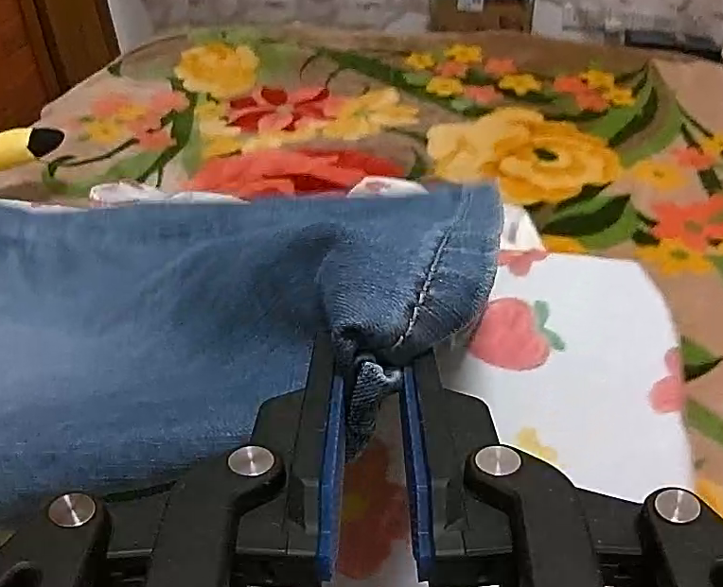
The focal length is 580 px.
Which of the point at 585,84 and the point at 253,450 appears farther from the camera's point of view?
the point at 585,84

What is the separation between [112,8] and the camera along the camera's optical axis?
196.1 cm

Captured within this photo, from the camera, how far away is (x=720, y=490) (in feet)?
1.375

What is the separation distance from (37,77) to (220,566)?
1.350 meters

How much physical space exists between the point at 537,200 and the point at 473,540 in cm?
69.9

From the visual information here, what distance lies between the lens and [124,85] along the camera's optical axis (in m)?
1.014

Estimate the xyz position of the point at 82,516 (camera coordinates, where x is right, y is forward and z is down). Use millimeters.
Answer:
(-35, 66, 30)

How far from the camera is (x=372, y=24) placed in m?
1.821

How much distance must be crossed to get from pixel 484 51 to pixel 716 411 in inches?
32.30

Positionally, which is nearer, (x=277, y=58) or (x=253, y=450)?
(x=253, y=450)

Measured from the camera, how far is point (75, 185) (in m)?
0.807

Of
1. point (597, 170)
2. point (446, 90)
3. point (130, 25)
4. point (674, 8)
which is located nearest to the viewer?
point (597, 170)

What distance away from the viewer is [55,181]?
0.814m

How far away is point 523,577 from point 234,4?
2.131m

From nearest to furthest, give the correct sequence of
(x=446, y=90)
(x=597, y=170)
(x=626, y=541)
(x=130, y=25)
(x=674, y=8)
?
1. (x=626, y=541)
2. (x=597, y=170)
3. (x=446, y=90)
4. (x=674, y=8)
5. (x=130, y=25)

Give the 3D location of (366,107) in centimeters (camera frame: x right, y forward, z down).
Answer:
(0.8, 92.2, -29.9)

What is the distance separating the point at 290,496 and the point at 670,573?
0.048 m

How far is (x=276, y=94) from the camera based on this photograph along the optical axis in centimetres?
98.0

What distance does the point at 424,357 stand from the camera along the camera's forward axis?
0.105m

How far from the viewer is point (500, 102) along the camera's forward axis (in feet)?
2.947

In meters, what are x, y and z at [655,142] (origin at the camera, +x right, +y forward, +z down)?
(0.444, 0.793, -0.216)

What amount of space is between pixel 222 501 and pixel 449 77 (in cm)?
100.9
